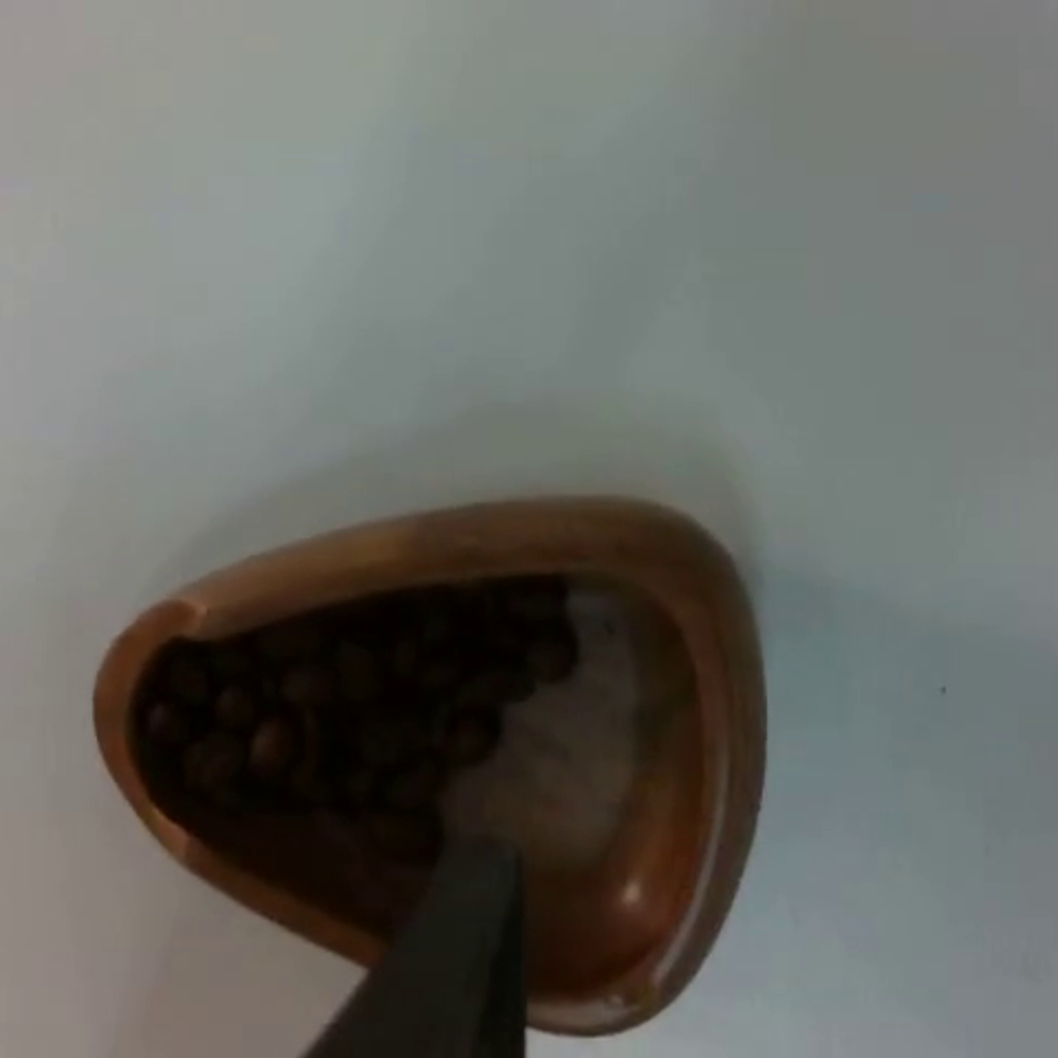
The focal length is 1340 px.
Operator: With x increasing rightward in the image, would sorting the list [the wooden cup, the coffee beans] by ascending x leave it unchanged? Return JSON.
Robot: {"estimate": "no"}
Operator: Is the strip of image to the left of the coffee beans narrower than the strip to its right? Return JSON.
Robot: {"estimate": "yes"}
